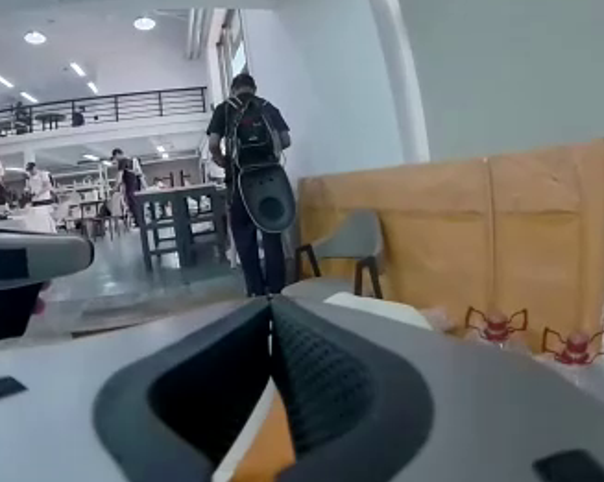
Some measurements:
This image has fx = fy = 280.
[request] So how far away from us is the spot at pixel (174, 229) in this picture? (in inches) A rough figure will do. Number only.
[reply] 104
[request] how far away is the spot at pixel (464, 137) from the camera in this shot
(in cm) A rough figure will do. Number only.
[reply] 115
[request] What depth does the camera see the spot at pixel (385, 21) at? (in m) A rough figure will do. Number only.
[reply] 1.15
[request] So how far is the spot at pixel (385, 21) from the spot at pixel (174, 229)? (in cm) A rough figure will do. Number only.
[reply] 253
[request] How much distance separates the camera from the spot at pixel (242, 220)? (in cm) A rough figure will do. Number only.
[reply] 194
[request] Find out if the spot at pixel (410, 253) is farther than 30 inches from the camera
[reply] Yes
